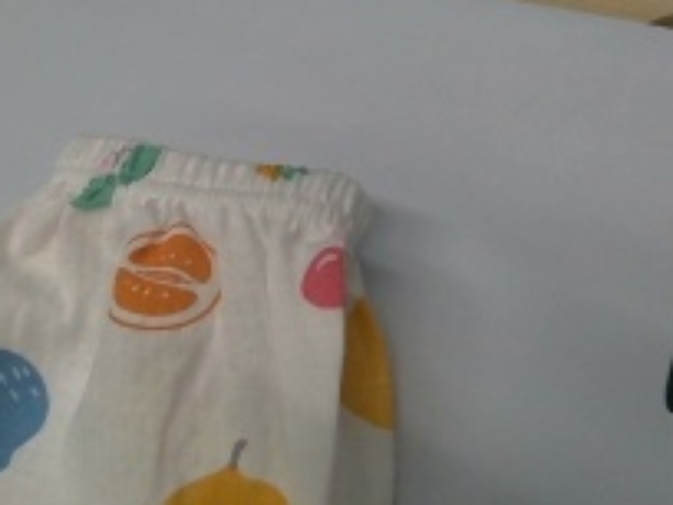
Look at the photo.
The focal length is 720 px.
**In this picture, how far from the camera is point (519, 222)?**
roughly 7.5 in

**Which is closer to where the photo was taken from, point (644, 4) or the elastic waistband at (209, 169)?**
the elastic waistband at (209, 169)

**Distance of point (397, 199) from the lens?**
roughly 7.9 in

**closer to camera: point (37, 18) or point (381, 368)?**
point (381, 368)

